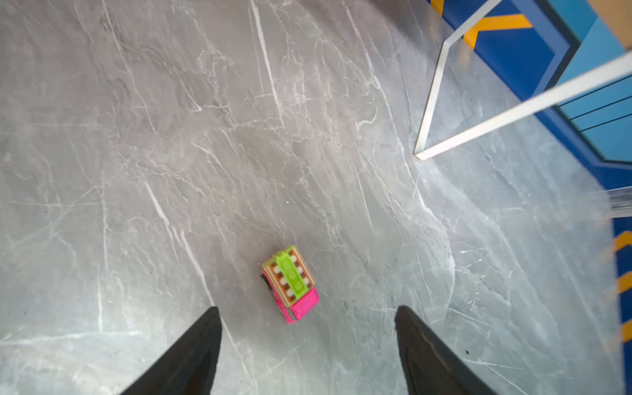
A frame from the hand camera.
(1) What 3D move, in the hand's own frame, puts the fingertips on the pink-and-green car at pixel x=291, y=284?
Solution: Left: 1.0 cm / down: 2.9 cm / forward: 4.3 cm.
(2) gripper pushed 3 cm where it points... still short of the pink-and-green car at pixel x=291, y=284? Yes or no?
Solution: Yes.
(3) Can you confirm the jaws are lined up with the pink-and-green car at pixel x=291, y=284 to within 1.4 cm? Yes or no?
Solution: No.
